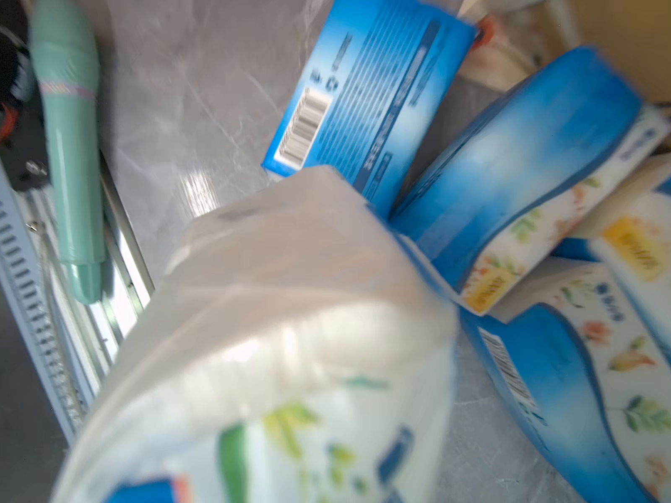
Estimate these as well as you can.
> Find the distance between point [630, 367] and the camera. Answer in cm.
I'd say 16.5 cm.
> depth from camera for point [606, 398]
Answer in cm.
Around 16.6 cm.
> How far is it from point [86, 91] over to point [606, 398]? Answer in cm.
Roughly 40.7 cm in a straight line.
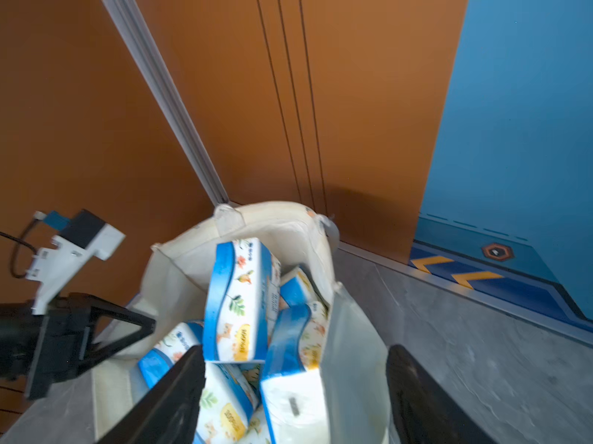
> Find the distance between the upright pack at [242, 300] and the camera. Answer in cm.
I'd say 28.8 cm.
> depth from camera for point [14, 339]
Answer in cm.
Around 20.6 cm.
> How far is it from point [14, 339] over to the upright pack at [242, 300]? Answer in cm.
Roughly 18.9 cm in a straight line.
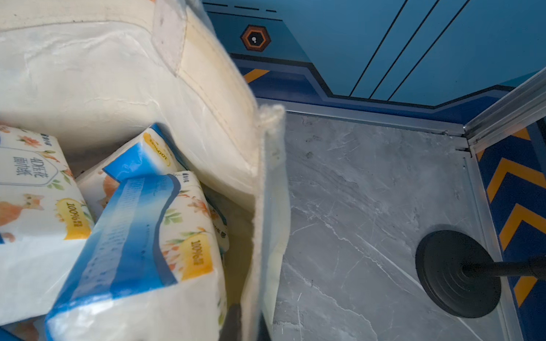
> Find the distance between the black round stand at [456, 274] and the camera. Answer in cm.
I'd say 38.1 cm.
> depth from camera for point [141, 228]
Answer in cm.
Around 14.0 cm.
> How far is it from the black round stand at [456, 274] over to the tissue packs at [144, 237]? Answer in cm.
Roughly 42.8 cm in a straight line.
